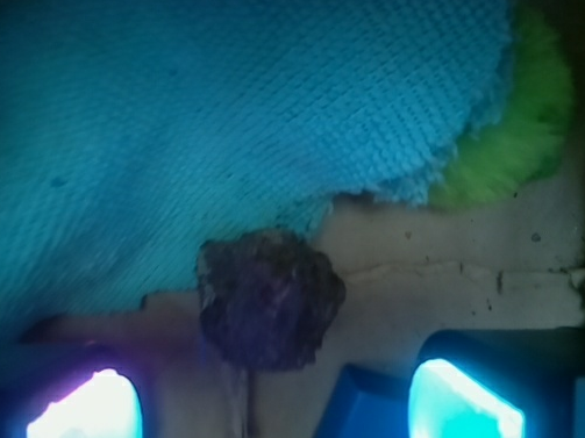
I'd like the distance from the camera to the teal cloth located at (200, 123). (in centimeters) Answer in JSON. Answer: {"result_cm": 6.9}
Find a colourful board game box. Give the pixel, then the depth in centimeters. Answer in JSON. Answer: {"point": null, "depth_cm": null}
